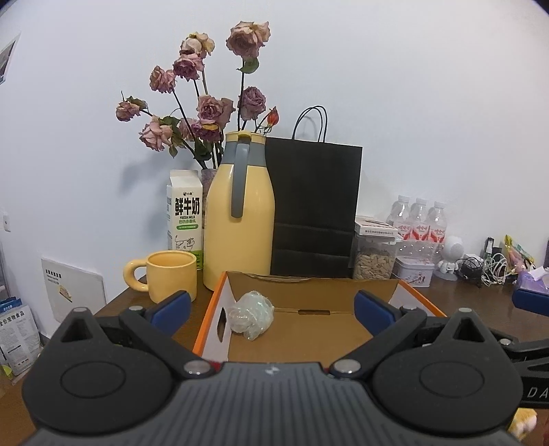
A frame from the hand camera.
nearest to cam (the point at <379, 337>|the point at <134, 240>) = the point at <379, 337>
the point at <177, 110> observed depth = 65.9 cm
distance camera to the point at <101, 175> = 71.9 cm
measured depth of the point at <213, 54> = 62.0 cm
range the point at <213, 54> to the point at <177, 110> = 20.6 cm
